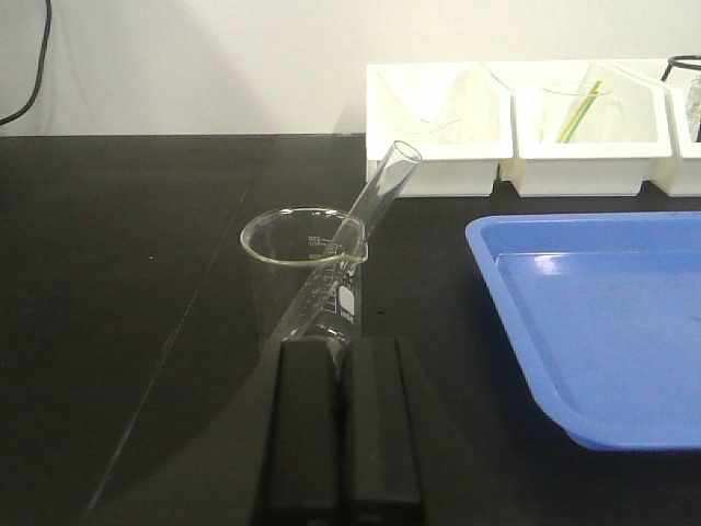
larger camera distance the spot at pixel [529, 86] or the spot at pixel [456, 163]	spot at pixel [529, 86]
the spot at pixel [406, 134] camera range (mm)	743
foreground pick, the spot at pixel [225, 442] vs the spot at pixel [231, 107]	spot at pixel [225, 442]
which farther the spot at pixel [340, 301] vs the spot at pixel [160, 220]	spot at pixel [160, 220]
